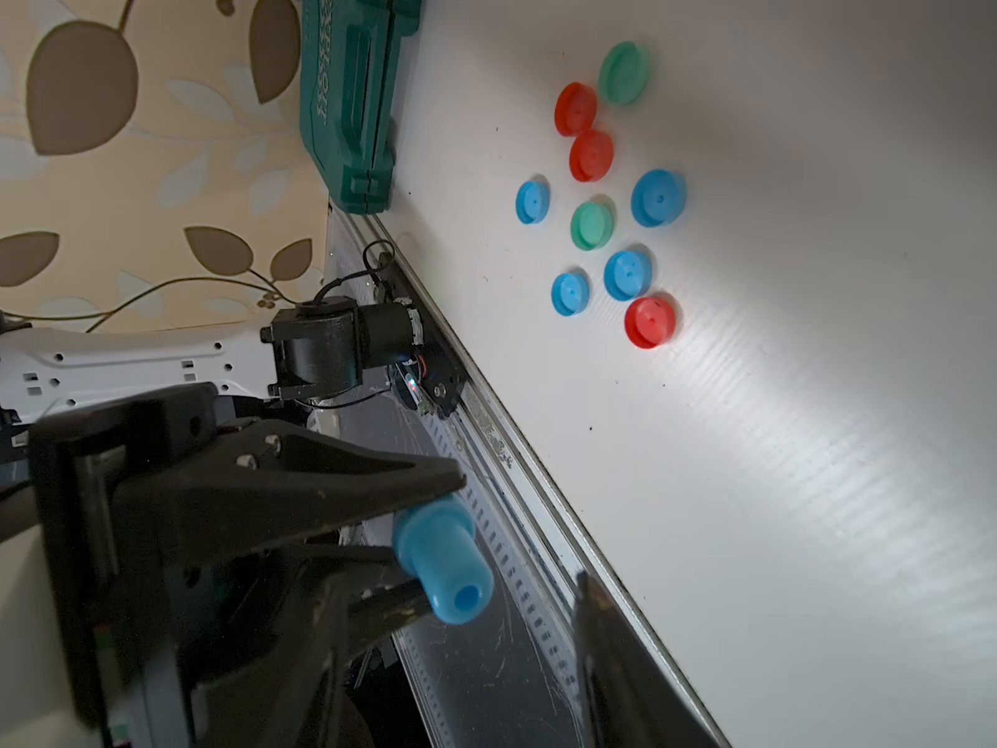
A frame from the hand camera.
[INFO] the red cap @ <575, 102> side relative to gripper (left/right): right
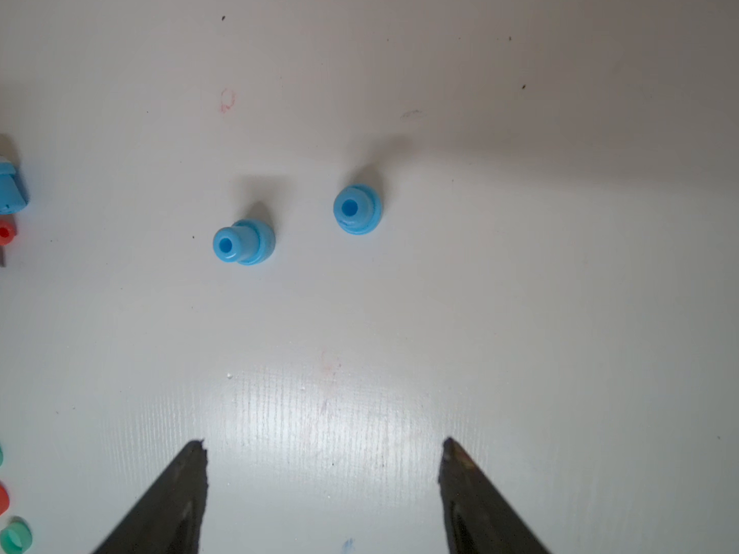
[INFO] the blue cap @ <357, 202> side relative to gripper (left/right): right
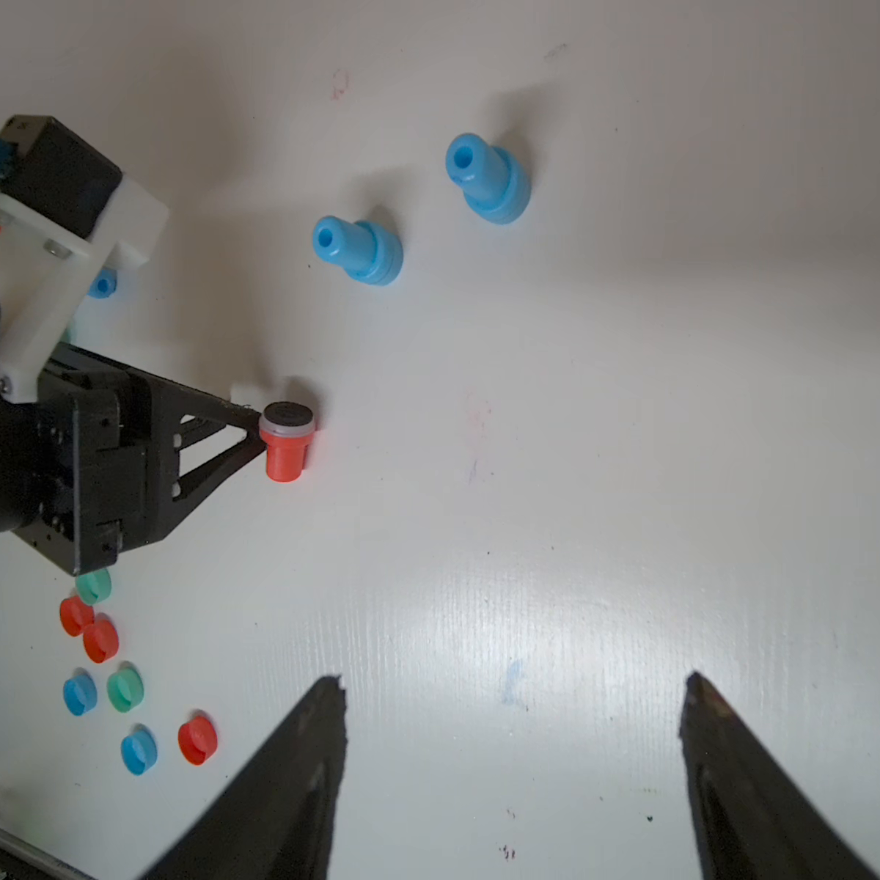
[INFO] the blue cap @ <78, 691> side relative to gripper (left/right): left
